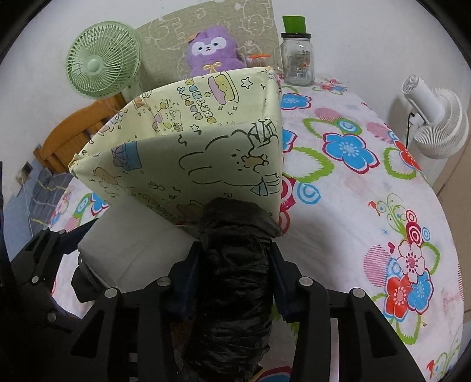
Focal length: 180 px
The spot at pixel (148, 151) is 9 cm above the work surface.
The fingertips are 2 cm off the work surface.
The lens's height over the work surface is 14 cm.
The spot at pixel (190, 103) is 6 cm above the work surface.
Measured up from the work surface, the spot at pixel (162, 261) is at 4 cm.
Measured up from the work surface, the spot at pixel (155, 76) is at 8 cm.
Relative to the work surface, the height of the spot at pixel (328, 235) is 0 cm.
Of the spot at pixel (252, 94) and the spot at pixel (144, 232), the spot at pixel (252, 94) is higher.
